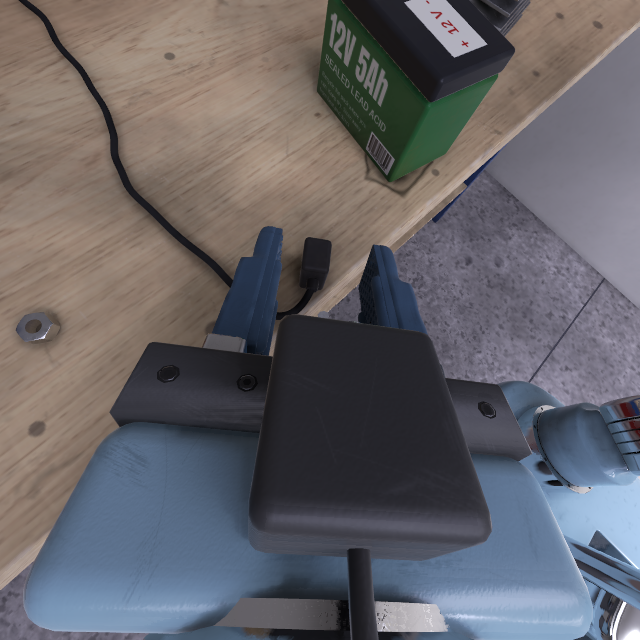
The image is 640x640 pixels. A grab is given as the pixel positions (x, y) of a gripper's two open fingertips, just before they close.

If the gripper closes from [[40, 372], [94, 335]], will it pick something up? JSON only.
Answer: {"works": false, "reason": "misses"}

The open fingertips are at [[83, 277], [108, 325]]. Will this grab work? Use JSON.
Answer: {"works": false, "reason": "misses"}

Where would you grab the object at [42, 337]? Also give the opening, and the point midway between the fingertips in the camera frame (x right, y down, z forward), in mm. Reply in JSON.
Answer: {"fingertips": [[22, 360], [61, 298]], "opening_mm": 42, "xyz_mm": [-171, 5, 180]}

